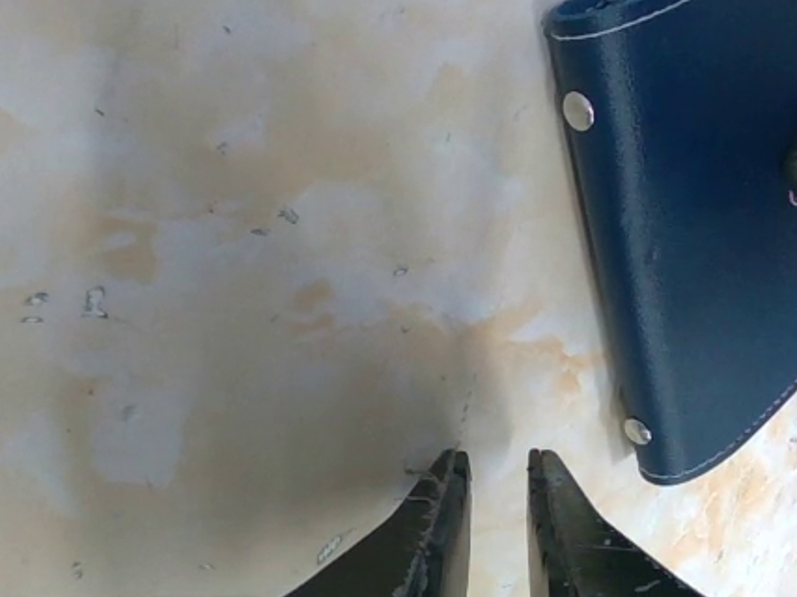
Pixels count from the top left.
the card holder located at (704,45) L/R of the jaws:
Right
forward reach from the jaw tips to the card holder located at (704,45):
53 millimeters
